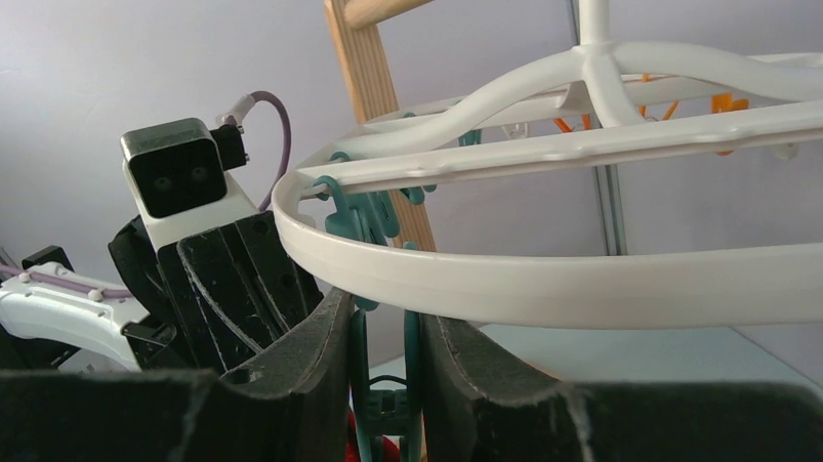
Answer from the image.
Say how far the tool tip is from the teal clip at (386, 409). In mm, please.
~40 millimeters
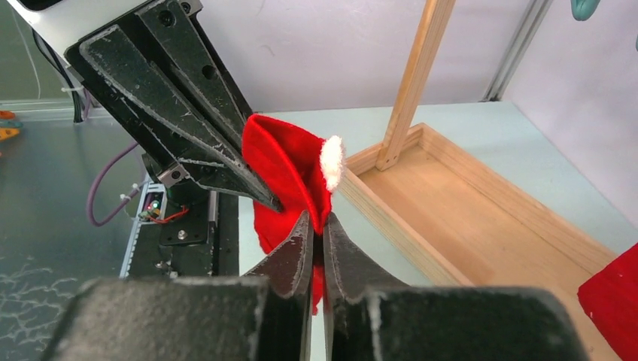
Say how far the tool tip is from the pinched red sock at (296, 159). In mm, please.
~28 millimeters
